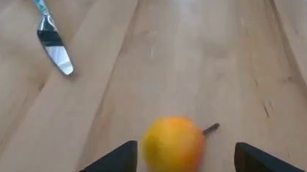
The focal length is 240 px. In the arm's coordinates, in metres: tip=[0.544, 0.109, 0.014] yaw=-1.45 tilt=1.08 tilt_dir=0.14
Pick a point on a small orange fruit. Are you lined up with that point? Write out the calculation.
Small orange fruit: at (174, 146)
Spot straight below the gripper: (190, 157)
Offset right in the image: about -0.007 m
Offset up in the image: about 0.005 m
Image right, in the arm's axes = (cos(yaw), sin(yaw)) = (cos(-1.45), sin(-1.45)) = (0.121, -0.993)
Image up, in the arm's axes = (-sin(yaw), cos(yaw)) = (0.993, 0.121)
Move = offset right * image right + offset up * image up = -0.007 * (0.121, -0.993) + 0.005 * (0.993, 0.121) = (0.004, 0.008) m
Goal = tip + move = (0.544, 0.109) + (0.004, 0.008) = (0.548, 0.117) m
Distance to move = sqrt(0.004^2 + 0.008^2) = 0.009 m
Lined up (within 0.02 m)? 0.009 < 0.02, so yes
